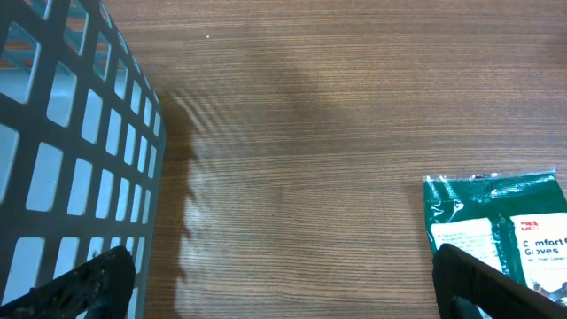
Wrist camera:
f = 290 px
the package at x=496, y=222 side-to-side offset from the jaws - 20 centimeters to the right.
forward reach from the jaw tips to the package at x=496, y=222 - 14 centimeters.
